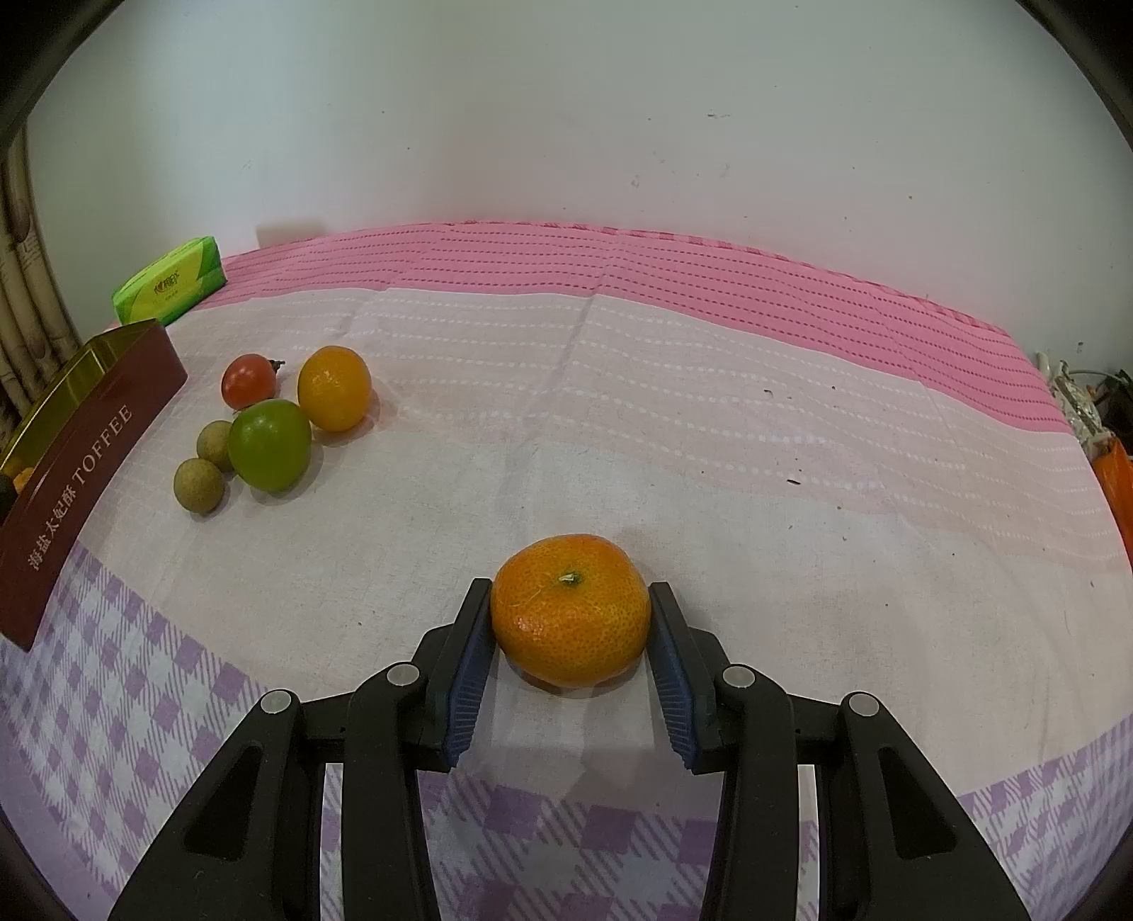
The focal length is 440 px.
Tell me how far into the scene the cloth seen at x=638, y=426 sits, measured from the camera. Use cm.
Estimated at 17.7 cm.
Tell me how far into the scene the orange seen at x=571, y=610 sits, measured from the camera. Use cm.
Estimated at 9.5 cm.
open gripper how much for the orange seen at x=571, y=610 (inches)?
1.5 in, roughly.
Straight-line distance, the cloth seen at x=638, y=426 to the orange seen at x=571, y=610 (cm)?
Just about 10.1 cm.
